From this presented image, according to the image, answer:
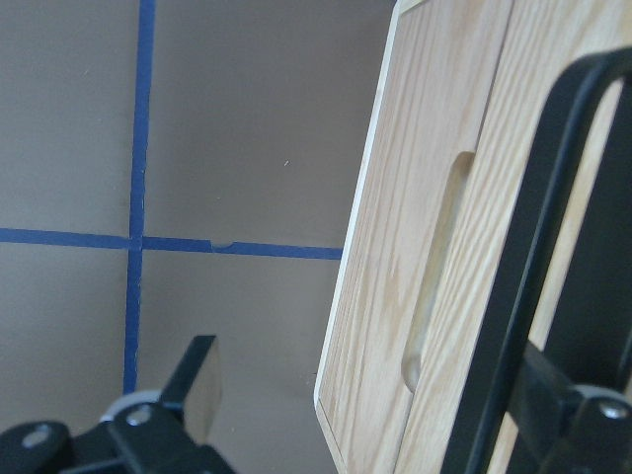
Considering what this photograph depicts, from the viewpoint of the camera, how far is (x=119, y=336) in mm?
355

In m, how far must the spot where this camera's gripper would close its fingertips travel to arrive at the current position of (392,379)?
0.111

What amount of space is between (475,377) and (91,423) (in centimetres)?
34.6

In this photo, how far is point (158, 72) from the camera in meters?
0.320

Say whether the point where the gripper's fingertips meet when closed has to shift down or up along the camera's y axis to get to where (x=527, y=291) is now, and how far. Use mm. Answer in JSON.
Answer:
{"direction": "up", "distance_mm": 24}

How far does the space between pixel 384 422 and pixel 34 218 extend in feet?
0.893

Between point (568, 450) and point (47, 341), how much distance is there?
1.197 ft

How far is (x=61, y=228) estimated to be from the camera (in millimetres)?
328

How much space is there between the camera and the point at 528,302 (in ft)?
0.381

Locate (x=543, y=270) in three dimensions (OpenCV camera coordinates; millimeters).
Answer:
(55, 9, 115)

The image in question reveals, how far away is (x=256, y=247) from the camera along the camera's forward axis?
36.2 centimetres

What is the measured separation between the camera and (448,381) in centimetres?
20.2

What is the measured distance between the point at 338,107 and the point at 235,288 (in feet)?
0.533

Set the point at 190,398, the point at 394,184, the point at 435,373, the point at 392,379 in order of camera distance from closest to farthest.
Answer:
the point at 190,398, the point at 435,373, the point at 392,379, the point at 394,184

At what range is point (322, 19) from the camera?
335mm

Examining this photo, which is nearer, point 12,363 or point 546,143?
point 546,143

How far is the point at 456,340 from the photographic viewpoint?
20.1 centimetres

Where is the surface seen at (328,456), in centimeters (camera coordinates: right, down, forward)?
(0.4, 20.3, 42.2)

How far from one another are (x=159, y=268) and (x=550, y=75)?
28.8 centimetres

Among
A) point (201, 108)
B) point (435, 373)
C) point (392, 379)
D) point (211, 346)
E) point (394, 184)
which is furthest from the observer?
point (201, 108)

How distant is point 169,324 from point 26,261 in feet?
0.360

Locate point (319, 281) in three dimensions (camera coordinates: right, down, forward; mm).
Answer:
(-4, 38, 380)

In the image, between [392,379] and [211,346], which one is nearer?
[211,346]

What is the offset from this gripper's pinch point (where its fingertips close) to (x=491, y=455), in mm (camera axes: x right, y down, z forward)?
(34, 21, -34)

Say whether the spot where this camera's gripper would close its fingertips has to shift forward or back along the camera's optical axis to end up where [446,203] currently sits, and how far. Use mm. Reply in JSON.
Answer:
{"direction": "forward", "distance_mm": 72}

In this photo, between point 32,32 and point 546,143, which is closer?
point 546,143

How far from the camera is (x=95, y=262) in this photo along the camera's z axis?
0.338 meters
